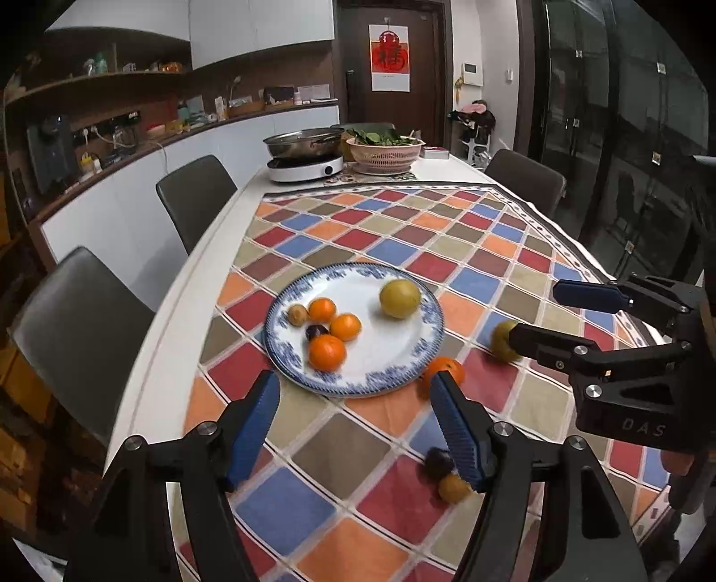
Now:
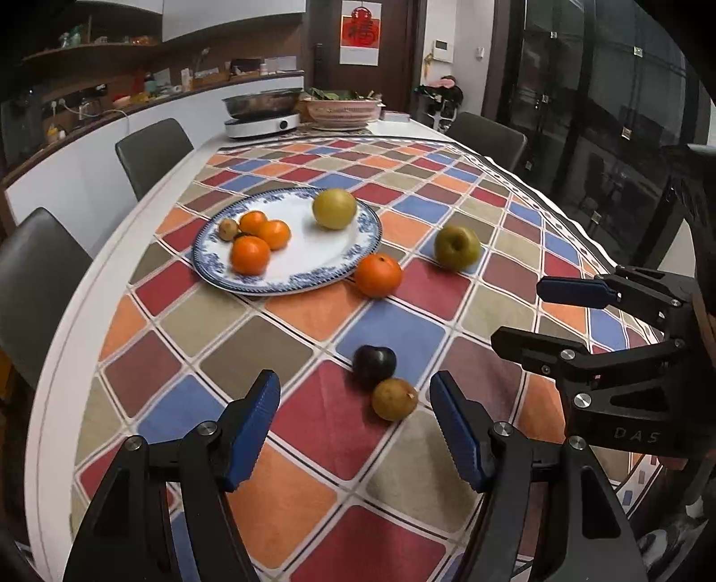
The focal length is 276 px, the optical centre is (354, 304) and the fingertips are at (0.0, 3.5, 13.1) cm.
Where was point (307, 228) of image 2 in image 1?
[374, 315]
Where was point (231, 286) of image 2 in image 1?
[313, 385]
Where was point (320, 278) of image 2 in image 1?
[394, 379]
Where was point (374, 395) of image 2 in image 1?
[440, 483]
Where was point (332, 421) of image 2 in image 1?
[406, 503]
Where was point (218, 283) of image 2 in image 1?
[299, 380]
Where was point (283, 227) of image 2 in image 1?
[354, 321]
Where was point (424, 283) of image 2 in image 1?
[481, 376]
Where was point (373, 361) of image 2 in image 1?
[440, 461]
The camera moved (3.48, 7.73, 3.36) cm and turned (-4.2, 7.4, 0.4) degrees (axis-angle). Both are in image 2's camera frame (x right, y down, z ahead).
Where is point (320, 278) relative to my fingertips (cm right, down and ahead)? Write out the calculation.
Same point in image 1: (394, 379)
Lens distortion: small
Without the rotation = (394, 379) rotated by (4.2, -7.4, -0.4) degrees = (358, 357)
Shift in y = 357 - 278 = 79 px
Pixels from centre = 357 - 304 = 53 px
Depth = (focal length * move down - pixels from centre * move ahead) / shift = (276 * 7.73 - 53 * 3.36) / 79 = (2133.48 - 178.08) / 79 = 1955.4 / 79 = 24.8 cm
Right of the camera = (x - centre x) * depth / focal length = (320 - 354) * 24.8 / 276 = -3.1 cm
Down from the camera = (y - centre y) * depth / focal length = (278 - 304) * 24.8 / 276 = -2.3 cm
From the fingertips = (right, down, depth) - fingertips = (-3.1, -2.3, 24.8) - (0.0, 3.5, 13.1) = (-3.1, -5.8, 11.7) cm
Would closing now pinch that exact spot? no
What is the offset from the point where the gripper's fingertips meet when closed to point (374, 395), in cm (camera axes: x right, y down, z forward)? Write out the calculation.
Same point in image 1: (440, 483)
Lens distortion: too large to triangulate
Depth by eye ≈ 16.2 cm
Right of the camera ≈ 1.2 cm
Down from the camera ≈ 5.5 cm
From the fingertips = (right, down, depth) - fingertips = (1.2, 5.5, 16.2) - (0.0, 3.5, 13.1) = (1.2, 2.0, 3.1) cm
Would closing now pinch that exact spot? no
